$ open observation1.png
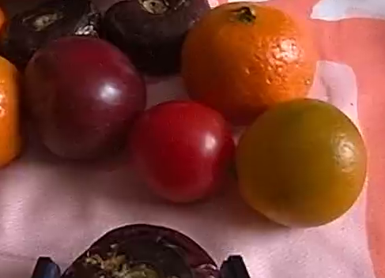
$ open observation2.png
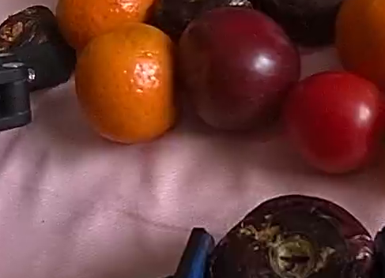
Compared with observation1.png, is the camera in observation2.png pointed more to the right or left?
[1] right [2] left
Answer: 2
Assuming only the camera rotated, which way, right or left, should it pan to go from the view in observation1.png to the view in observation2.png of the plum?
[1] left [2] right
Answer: 1
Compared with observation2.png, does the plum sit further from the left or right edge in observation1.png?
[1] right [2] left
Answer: 1
